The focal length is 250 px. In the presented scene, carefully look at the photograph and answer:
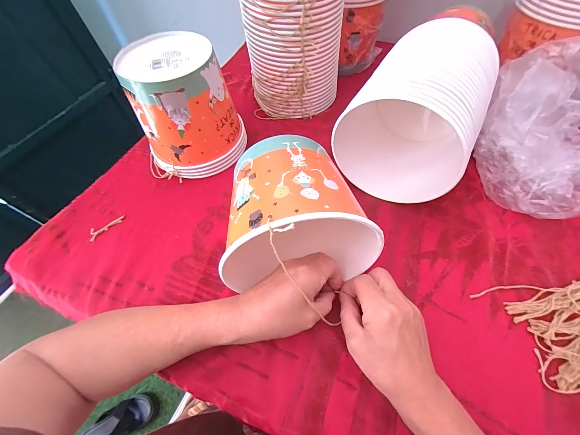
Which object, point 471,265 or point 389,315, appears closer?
point 389,315

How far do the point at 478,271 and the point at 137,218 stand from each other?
0.491m

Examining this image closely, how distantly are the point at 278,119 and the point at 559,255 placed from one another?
486mm

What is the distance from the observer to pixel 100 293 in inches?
13.18

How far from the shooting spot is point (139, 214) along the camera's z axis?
0.397 m

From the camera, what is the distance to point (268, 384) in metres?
0.274

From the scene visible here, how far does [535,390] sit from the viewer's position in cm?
26.2

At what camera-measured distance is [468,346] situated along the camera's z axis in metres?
0.286

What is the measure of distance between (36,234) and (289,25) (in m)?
0.489

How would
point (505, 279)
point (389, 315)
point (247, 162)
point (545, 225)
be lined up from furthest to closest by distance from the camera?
point (545, 225) > point (505, 279) > point (247, 162) > point (389, 315)

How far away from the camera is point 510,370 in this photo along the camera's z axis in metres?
0.274

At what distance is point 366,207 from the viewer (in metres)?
0.381

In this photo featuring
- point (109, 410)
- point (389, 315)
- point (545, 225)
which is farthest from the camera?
point (109, 410)

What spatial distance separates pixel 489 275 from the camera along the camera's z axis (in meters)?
0.325

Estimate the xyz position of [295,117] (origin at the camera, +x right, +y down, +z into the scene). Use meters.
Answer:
(0.012, -0.201, 0.510)

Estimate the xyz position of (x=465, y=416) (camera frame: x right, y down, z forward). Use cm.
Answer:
(14.8, 16.8, 21.4)

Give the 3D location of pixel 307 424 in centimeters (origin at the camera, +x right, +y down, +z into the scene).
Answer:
(1.7, 20.9, 25.5)

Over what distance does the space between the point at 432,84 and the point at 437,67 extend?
3.2cm

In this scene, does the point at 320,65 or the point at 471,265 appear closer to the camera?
the point at 471,265

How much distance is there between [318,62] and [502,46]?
0.350 meters

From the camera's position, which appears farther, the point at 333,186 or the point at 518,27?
the point at 518,27

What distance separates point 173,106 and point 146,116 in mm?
61

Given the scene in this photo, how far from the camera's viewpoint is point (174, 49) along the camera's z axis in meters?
0.363
